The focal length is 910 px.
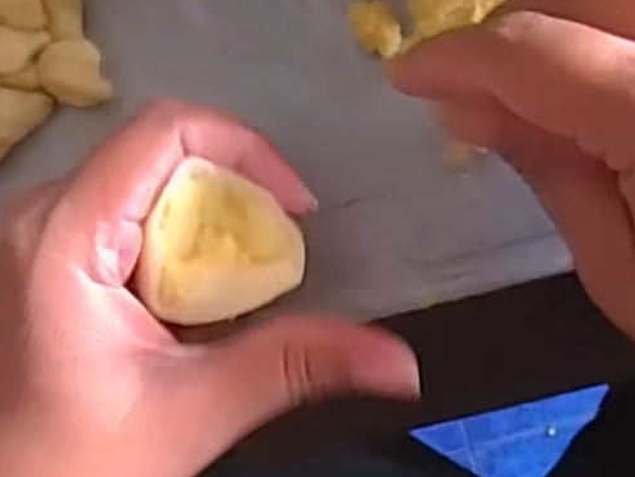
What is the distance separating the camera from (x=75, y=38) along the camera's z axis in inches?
12.21

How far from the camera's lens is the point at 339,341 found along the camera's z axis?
0.25 m

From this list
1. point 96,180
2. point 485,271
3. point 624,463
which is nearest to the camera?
point 96,180

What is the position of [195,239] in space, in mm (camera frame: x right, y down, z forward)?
(-32, 0, 241)

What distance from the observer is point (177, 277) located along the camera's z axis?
237mm

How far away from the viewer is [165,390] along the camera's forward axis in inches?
9.34

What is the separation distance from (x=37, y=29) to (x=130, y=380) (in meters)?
0.14

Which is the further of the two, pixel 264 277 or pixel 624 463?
pixel 624 463

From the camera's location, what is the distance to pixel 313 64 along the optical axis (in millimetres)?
295

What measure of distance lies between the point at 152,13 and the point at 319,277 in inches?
4.24

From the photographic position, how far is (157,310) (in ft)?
0.79

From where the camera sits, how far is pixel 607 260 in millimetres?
213

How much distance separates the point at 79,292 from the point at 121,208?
0.89 inches

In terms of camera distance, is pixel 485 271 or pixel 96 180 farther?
pixel 485 271

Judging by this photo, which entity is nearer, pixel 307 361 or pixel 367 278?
pixel 307 361

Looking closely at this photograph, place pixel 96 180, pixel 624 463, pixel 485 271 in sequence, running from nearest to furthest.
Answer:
1. pixel 96 180
2. pixel 485 271
3. pixel 624 463

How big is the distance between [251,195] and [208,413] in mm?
58

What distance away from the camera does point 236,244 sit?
24.1cm

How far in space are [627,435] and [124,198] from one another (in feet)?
1.05

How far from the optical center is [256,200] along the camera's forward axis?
0.804 ft

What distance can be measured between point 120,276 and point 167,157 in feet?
0.10

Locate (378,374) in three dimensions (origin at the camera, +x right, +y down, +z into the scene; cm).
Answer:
(1.6, 3.6, 24.3)

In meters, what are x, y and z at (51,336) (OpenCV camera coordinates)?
(-0.064, 0.024, 0.225)
